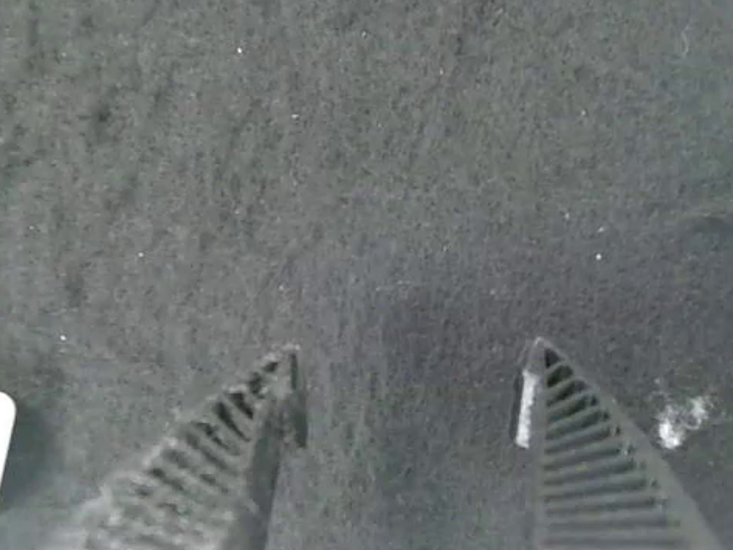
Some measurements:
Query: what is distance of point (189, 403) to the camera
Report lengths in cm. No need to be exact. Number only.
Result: 15
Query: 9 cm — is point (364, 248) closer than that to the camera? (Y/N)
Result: N
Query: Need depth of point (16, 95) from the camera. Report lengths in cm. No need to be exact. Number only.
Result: 15
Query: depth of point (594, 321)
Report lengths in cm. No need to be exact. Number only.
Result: 14
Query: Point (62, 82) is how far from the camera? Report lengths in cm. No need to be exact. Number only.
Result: 15
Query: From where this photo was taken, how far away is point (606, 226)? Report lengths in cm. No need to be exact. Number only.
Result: 14
